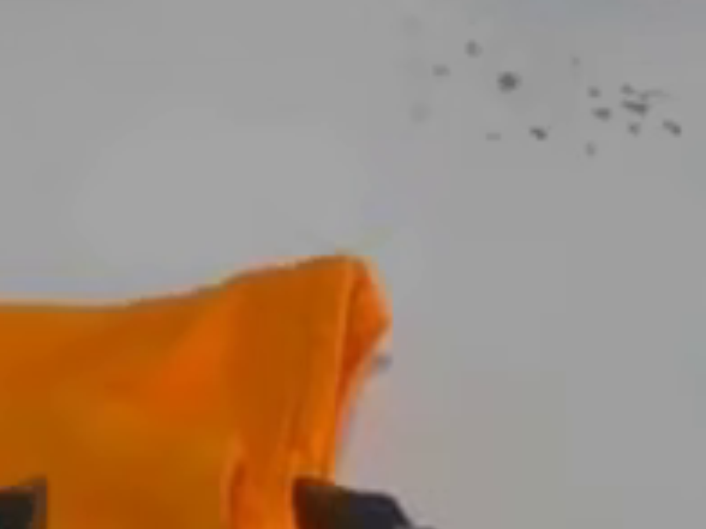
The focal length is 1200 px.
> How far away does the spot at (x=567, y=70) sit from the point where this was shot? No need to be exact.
The estimated depth of the spot at (x=567, y=70) from the camera is 567 millimeters.
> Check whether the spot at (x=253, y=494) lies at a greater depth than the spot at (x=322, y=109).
No.
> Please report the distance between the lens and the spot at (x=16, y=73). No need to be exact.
The spot at (x=16, y=73) lies at roughly 474 millimeters from the camera.
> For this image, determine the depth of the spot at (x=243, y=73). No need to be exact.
The spot at (x=243, y=73) appears at a camera distance of 509 millimeters.
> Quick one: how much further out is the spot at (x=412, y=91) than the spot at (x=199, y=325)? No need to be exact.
Compared with the spot at (x=199, y=325), the spot at (x=412, y=91) is farther from the lens by 193 millimeters.
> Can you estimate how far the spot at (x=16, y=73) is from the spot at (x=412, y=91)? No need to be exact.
The Euclidean distance from the spot at (x=412, y=91) to the spot at (x=16, y=73) measures 169 millimeters.
